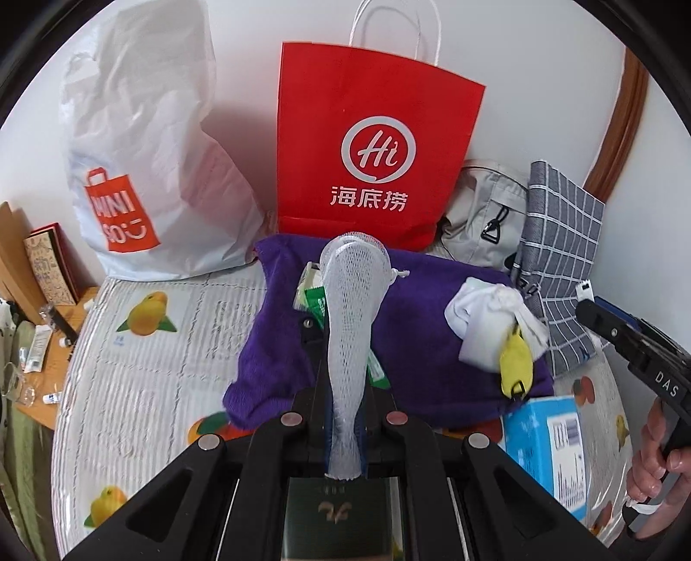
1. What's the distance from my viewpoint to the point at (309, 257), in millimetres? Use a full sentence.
Seen from the camera, the point at (309, 257) lies at a depth of 317 mm.
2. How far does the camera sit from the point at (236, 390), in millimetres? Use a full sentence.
The point at (236, 390) has a depth from the camera of 185 mm.
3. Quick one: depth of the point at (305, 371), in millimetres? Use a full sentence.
Along the camera's viewing axis, the point at (305, 371) is 243 mm out.
